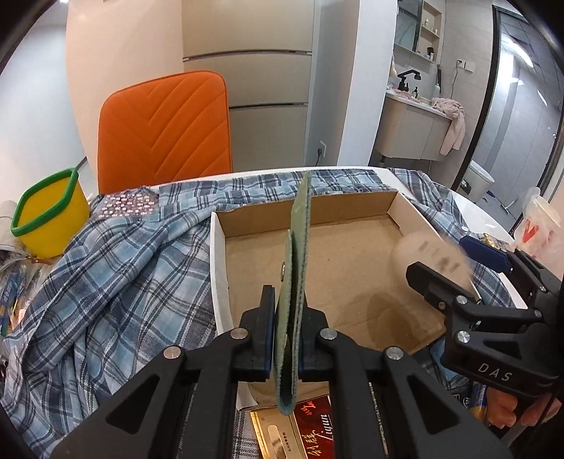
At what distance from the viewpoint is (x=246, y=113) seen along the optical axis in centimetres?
79.8

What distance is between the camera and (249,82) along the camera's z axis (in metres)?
0.70

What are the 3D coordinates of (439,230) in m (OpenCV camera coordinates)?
(0.212, -0.007, 0.233)

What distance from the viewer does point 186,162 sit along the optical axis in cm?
38.3

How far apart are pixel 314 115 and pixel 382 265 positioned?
1380mm

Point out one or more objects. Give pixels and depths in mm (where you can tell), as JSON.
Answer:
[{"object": "flat green felt pouch", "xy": [297, 269]}, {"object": "open cardboard box", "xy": [318, 208], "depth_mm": 250}, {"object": "red-gold pack", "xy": [310, 426]}, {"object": "orange chair", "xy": [166, 130], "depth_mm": 351}, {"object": "blue plaid shirt", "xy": [116, 282], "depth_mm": 163}]

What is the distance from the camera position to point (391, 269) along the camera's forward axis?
22.2cm

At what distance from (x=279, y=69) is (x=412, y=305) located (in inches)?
35.65

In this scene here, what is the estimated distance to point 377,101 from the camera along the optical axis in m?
0.93

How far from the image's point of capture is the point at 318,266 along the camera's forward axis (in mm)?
222

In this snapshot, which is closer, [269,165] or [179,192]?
[179,192]

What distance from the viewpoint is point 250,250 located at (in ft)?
0.76

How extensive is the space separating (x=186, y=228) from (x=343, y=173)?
11.01 inches

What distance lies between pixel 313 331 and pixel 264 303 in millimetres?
28

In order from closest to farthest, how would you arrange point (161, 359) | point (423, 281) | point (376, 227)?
point (161, 359) → point (423, 281) → point (376, 227)

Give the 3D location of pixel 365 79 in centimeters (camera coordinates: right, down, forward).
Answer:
(43.0, -79.6, 83.3)

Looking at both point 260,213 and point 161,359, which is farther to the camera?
point 260,213

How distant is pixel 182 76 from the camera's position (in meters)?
0.30
